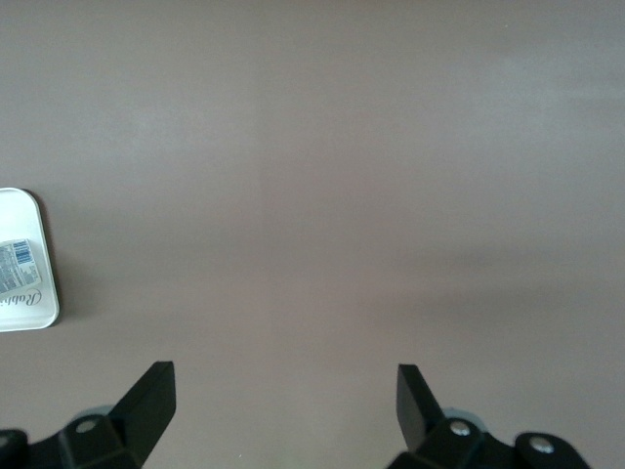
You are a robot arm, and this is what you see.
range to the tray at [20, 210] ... 55.9 cm
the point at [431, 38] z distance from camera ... 53.0 cm
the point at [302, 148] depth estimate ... 55.5 cm
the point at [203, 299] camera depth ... 59.5 cm
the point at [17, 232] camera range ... 56.5 cm
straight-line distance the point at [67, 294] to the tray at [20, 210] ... 14.4 cm
